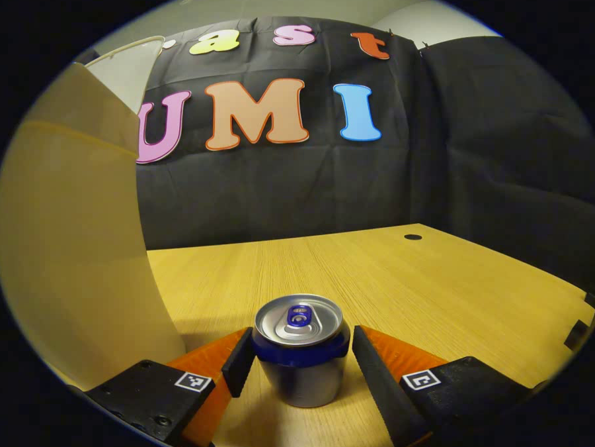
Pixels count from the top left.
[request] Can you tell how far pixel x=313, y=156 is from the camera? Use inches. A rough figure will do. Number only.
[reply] 25
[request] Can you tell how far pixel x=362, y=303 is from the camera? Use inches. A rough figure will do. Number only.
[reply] 10
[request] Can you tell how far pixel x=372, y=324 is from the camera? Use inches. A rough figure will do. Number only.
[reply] 8
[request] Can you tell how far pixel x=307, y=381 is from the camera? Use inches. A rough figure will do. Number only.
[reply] 4
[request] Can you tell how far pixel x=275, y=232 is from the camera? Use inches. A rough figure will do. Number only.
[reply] 26
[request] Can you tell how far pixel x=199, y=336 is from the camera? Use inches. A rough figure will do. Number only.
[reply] 8
